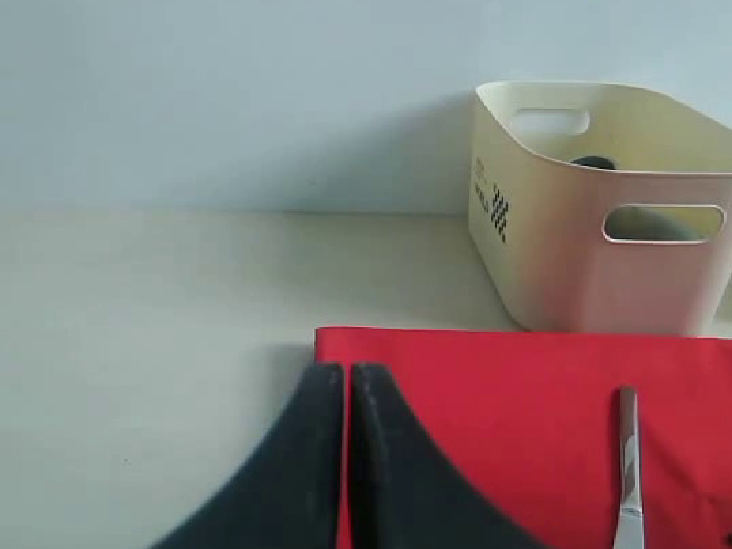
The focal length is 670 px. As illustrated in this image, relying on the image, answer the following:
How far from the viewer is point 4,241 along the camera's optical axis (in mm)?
618

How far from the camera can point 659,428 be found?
421mm

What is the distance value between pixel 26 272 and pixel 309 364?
0.28 meters

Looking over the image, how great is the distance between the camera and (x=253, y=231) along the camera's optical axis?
0.66 meters

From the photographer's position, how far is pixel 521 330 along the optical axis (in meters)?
0.53

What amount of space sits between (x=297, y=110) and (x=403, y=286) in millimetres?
210

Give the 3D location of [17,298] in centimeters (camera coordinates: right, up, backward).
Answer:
(-27.9, -1.9, -53.4)

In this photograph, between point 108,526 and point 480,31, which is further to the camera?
point 480,31

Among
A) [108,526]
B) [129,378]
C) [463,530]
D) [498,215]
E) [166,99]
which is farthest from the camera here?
[166,99]

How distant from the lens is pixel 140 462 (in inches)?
15.54

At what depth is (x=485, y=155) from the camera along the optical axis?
0.58 m

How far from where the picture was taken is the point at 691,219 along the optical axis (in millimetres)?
494

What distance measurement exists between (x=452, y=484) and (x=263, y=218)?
2.047 ft

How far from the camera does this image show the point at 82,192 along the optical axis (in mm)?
684

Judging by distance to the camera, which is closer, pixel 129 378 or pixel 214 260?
pixel 129 378

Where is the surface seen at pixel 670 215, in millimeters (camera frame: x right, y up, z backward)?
(229, 45, -515)

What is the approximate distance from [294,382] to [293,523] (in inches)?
15.23

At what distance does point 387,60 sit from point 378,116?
0.180 feet

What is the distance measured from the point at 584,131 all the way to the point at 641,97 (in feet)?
0.20

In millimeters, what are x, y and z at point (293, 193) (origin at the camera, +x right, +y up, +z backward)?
(-76, 85, -693)

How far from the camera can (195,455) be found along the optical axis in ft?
1.31

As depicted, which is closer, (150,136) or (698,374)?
(698,374)

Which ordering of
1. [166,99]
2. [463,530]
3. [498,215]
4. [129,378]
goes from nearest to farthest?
[463,530] < [129,378] < [498,215] < [166,99]
